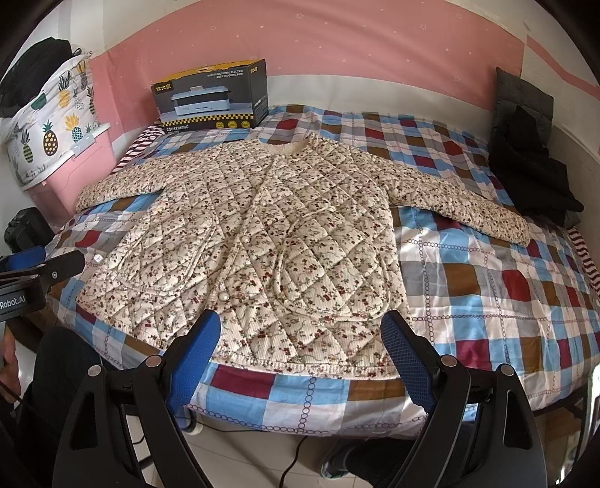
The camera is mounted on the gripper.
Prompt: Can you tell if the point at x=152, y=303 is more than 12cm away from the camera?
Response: yep

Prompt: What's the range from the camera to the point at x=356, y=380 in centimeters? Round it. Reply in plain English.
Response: The point at x=356, y=380 has a depth from the camera of 23cm.

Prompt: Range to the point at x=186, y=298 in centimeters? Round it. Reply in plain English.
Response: The range from the camera to the point at x=186, y=298 is 28cm.

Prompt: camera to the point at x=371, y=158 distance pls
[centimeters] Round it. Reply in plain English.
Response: The camera is separated from the point at x=371, y=158 by 52cm.

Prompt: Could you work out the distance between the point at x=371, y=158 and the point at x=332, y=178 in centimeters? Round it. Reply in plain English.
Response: The direct distance between the point at x=371, y=158 and the point at x=332, y=178 works out to 14cm.

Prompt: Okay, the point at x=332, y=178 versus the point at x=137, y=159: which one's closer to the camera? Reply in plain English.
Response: The nearer to the camera, of the point at x=332, y=178 and the point at x=137, y=159, is the point at x=332, y=178.

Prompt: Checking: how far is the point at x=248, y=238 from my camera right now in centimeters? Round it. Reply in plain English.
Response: The scene depth at the point at x=248, y=238 is 35cm.

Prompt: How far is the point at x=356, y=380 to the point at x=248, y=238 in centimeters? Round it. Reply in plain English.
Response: The direct distance between the point at x=356, y=380 and the point at x=248, y=238 works out to 25cm.

